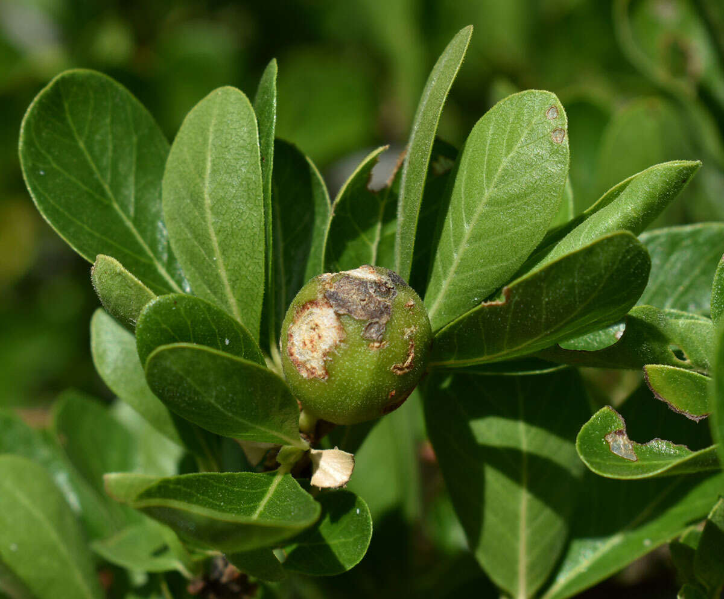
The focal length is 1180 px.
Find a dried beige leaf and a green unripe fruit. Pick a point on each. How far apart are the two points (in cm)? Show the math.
Dried beige leaf: pixel (330, 467), depth ≈ 18.2 cm
Green unripe fruit: pixel (355, 344), depth ≈ 17.0 cm
Offset in the image plane ≈ 2.0 cm
Depth offset = 18.2 - 17.0 = 1.2 cm
Total distance = √(offset in the image plane² + depth offset²) = √(2.0² + 1.2²) = 2.3 cm
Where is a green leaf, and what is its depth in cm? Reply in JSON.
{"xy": [267, 171], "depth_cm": 18.0}
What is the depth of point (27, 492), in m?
0.218
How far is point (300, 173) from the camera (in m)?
0.208
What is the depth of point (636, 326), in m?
0.178
